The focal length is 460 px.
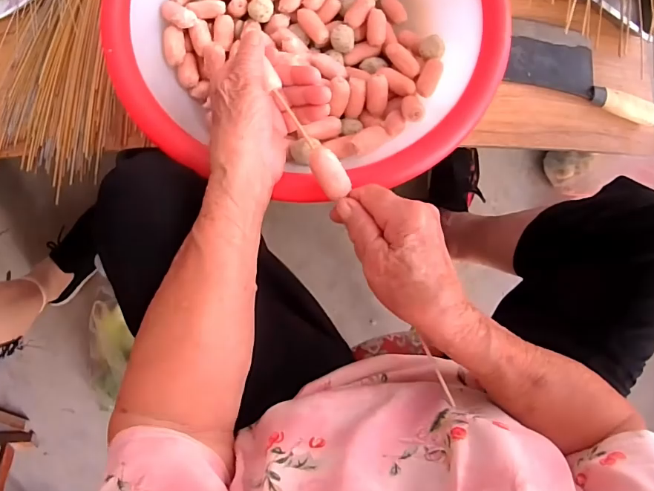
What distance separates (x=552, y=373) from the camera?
0.300 metres

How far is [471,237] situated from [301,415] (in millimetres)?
408

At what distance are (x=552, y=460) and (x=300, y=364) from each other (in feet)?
0.823

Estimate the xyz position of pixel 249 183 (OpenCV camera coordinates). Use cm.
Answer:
(-5.4, -4.4, 31.6)

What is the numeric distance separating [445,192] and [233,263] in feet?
1.549

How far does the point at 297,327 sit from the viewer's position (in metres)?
0.429

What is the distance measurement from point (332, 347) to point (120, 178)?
26.2 cm

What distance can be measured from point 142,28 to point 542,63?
450 mm

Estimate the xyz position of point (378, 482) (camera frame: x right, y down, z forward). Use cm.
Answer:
(3.8, 15.3, 26.6)

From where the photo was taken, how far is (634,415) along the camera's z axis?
0.915 ft

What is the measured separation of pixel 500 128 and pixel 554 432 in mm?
330

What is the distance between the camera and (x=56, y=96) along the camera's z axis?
457mm

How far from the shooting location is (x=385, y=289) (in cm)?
30.1

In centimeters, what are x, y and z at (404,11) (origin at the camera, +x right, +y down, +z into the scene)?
(9.2, -25.4, 45.1)

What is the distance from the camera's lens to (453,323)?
0.295 metres

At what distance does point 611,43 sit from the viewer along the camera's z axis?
458 millimetres

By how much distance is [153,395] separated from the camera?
28.5cm

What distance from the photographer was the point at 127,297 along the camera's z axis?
0.332m
